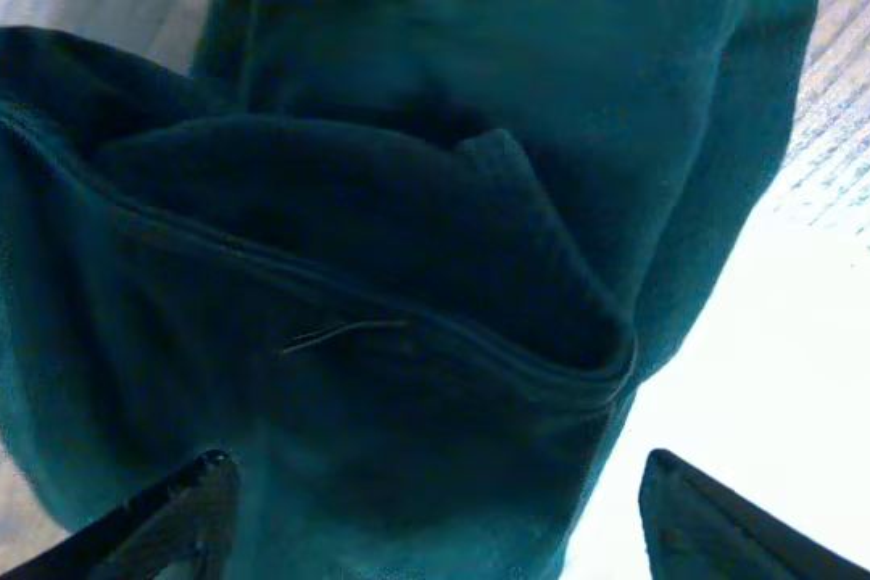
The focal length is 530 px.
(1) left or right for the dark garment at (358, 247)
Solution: left
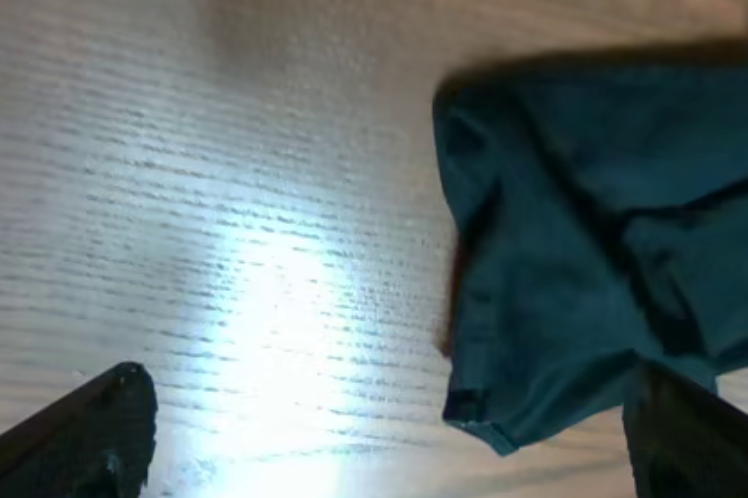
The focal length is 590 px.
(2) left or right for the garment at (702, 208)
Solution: right
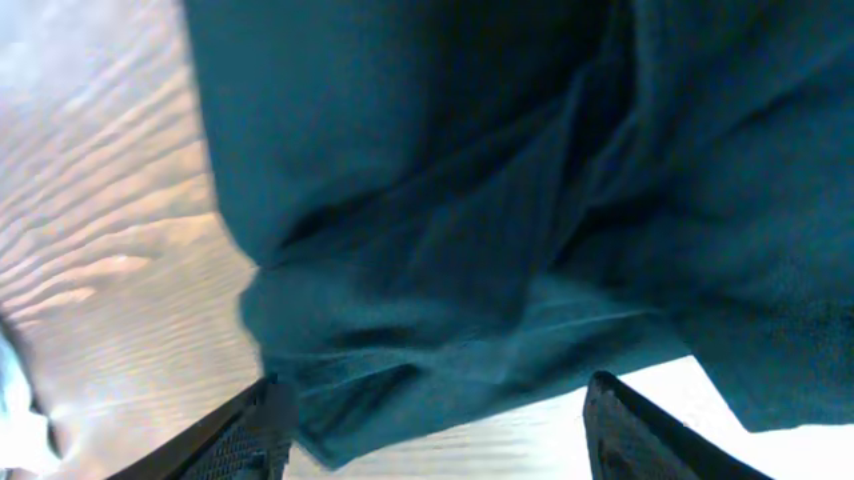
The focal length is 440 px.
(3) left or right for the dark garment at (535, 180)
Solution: right
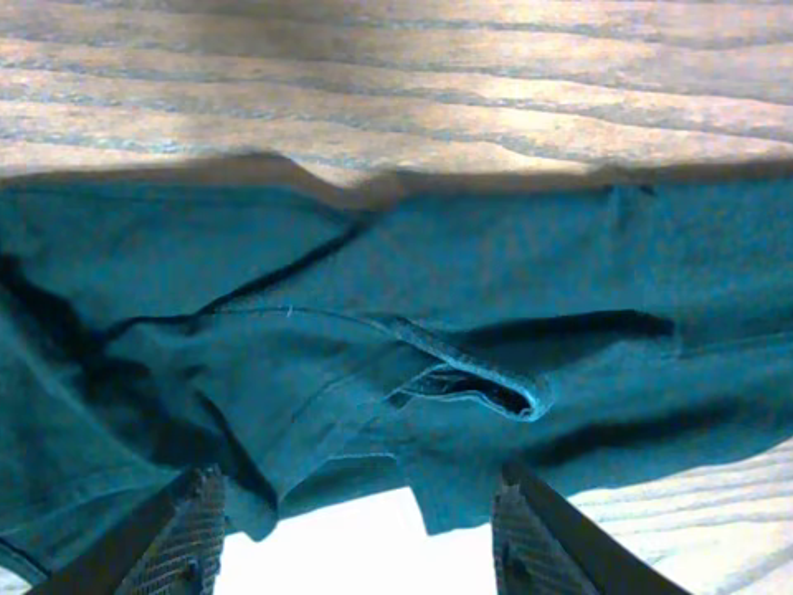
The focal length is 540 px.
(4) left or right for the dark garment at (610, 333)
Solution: right
